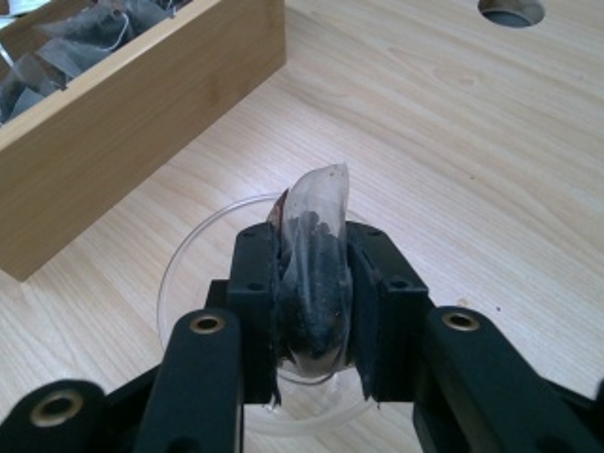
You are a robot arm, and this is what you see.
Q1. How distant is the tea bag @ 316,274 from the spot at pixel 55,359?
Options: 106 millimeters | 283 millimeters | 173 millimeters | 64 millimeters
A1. 173 millimeters

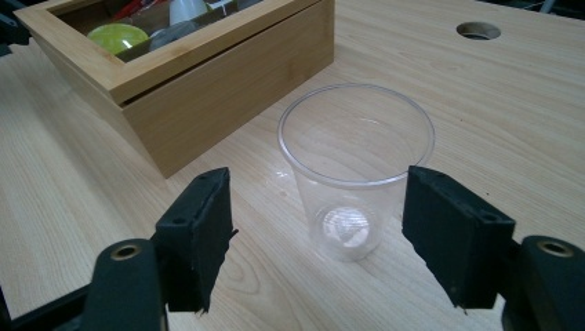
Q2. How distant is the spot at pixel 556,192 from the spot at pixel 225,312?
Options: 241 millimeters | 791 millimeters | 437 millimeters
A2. 241 millimeters

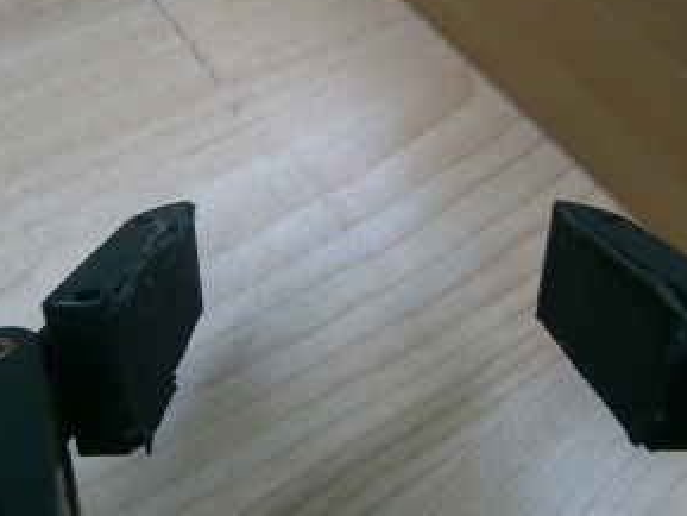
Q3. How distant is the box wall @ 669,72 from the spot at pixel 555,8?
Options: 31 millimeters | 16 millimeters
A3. 31 millimeters

